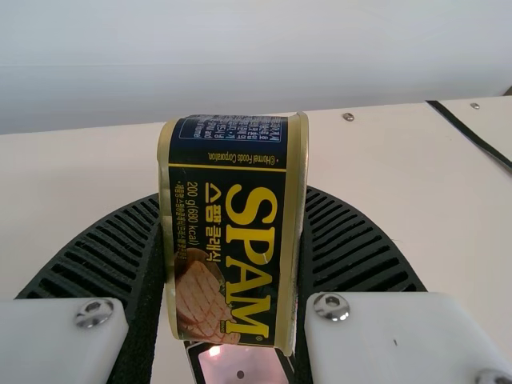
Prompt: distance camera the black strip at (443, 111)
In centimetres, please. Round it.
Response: 44 cm or so.

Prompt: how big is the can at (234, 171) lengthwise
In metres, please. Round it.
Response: around 0.08 m

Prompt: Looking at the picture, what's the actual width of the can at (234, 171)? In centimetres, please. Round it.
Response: Best guess: 5 cm.

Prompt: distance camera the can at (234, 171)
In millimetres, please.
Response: It's about 97 mm away.

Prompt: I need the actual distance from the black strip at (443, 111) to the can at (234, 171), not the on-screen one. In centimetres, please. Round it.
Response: About 45 cm, straight-line.

